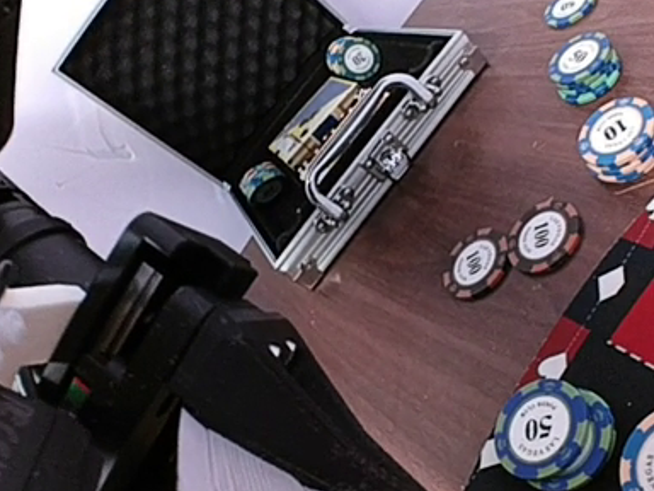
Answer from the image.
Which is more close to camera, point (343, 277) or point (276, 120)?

point (343, 277)

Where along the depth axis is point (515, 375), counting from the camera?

0.233 meters

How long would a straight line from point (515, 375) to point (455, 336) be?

0.045 meters

